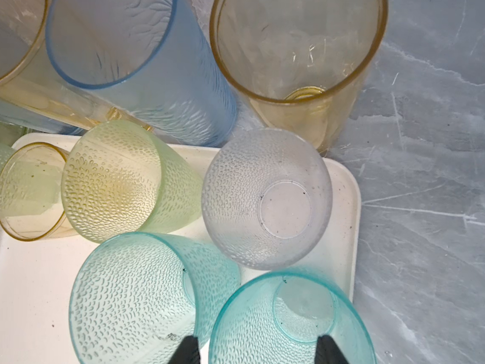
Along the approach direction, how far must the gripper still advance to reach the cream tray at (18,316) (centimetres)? 15.3
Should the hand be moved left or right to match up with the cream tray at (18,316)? left
